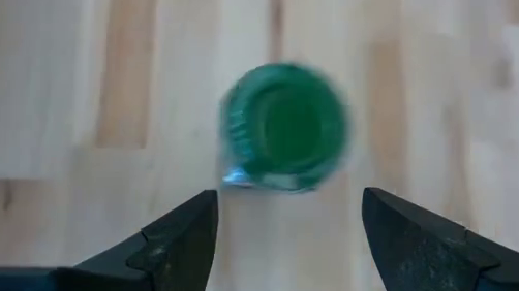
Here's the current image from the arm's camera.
[request] Where along the depth axis is the green-lidded spice jar at [284, 126], counting from the camera?
A. 106 millimetres
B. 326 millimetres
C. 186 millimetres
[reply] A
[request] on the wrist cam picture how far up or down is the green-lidded spice jar at [284, 126] from where the fingers aim
A. down: 25 millimetres
B. up: 25 millimetres
[reply] B
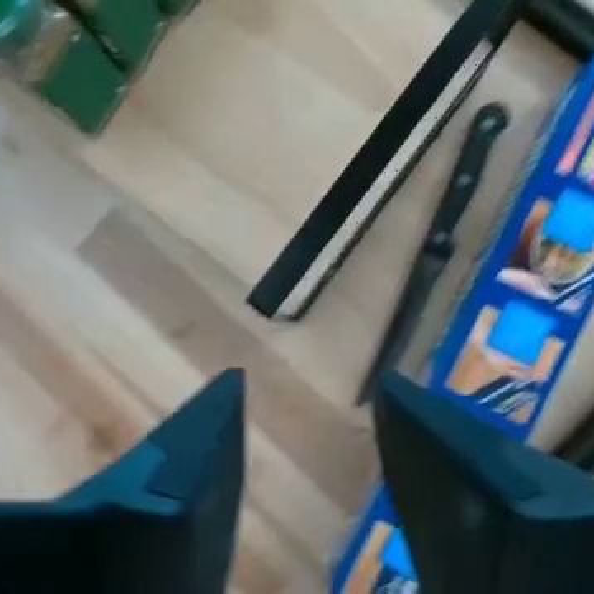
[request] Where along the depth axis is the blue box at [550, 281], counting from the camera?
A. 483 millimetres
B. 286 millimetres
C. 1381 millimetres
D. 817 millimetres
[reply] B
